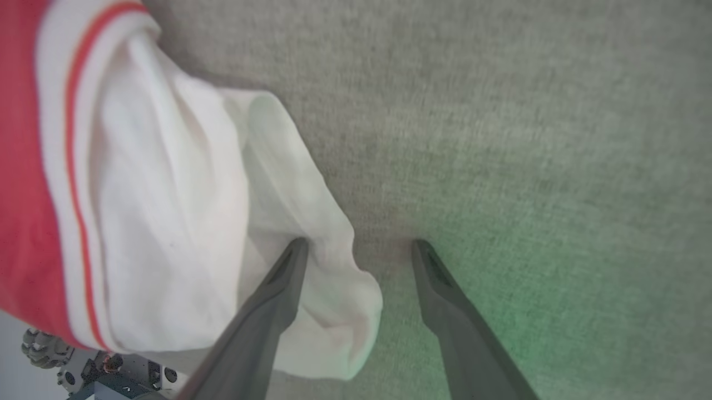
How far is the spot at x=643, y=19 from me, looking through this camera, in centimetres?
5.6
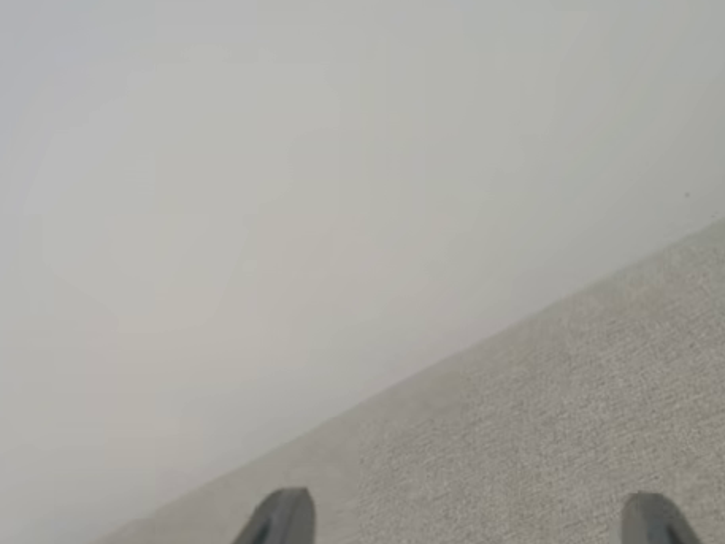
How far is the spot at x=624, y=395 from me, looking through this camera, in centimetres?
30.0
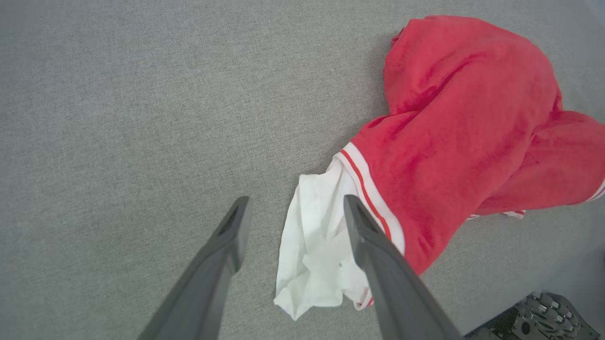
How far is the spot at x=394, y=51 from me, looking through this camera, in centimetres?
21.3
